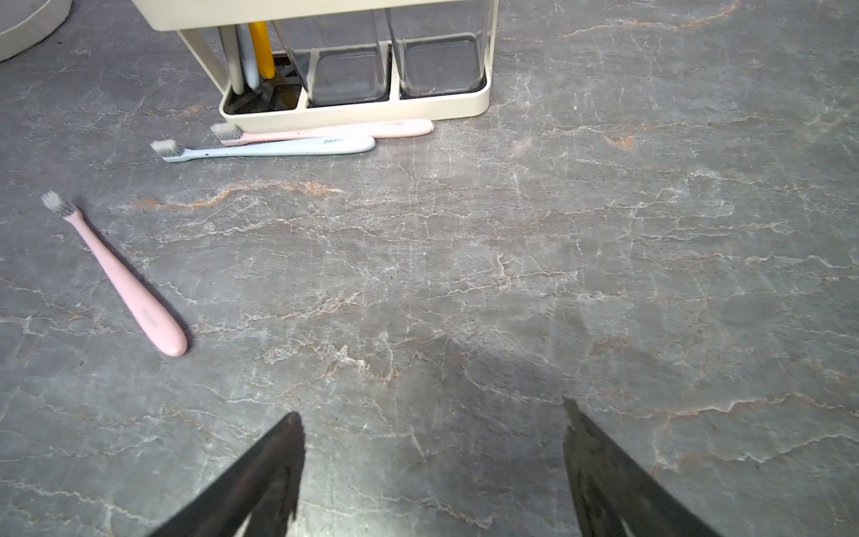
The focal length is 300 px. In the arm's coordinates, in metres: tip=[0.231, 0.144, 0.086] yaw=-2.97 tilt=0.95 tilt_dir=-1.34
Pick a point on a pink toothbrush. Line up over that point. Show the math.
Pink toothbrush: pixel (228, 133)
Spot straight below the gripper: (445, 432)
Gap right in the picture: about -0.179 m
Gap up in the picture: about 0.206 m
Picture right, in the arm's axes = (cos(yaw), sin(yaw)) = (cos(-2.97), sin(-2.97)) = (-0.985, -0.171)
Picture up, in the arm's axes = (-sin(yaw), cos(yaw)) = (0.171, -0.985)
Move = gap right * picture right + gap up * picture up = -0.179 * (-0.985, -0.171) + 0.206 * (0.171, -0.985) = (0.212, -0.172) m
Goal = tip + move = (0.231, 0.144) + (0.212, -0.172) = (0.443, -0.028) m
Length of the move = sqrt(0.212^2 + (-0.172)^2) = 0.273 m
Lined up before the move (within 0.02 m)? 0.273 >= 0.02, so no
